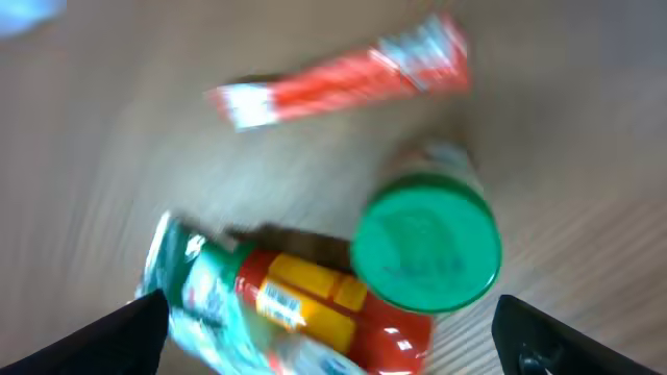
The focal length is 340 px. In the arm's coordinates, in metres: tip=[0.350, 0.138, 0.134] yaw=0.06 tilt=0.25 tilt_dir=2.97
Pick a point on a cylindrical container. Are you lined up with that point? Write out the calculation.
Cylindrical container: at (427, 248)
Spot straight below the gripper: (359, 230)
Gap right in the picture ~ 0.027 m
Gap up in the picture ~ -0.003 m
Picture right, in the arm's axes = (cos(yaw), sin(yaw)) = (cos(0.06), sin(0.06)) = (0.998, 0.060)
Picture up, in the arm's axes = (-sin(yaw), cos(yaw)) = (-0.060, 0.998)
Move = gap right * picture right + gap up * picture up = 0.027 * (0.998, 0.060) + (-0.003) * (-0.060, 0.998) = (0.027, -0.001) m
Target = tip + move = (0.350, 0.138) + (0.027, -0.001) = (0.377, 0.137) m
Length of the move = sqrt(0.027**2 + (-0.001)**2) = 0.027 m
Lined up (within 0.02 m)? 0.027 >= 0.02, so no
